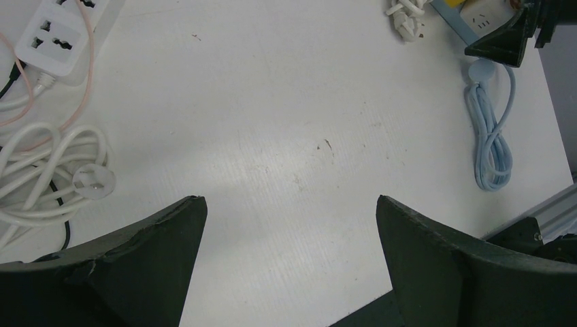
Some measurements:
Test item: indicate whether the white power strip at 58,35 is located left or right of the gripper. left
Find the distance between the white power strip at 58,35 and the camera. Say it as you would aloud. twenty-eight centimetres
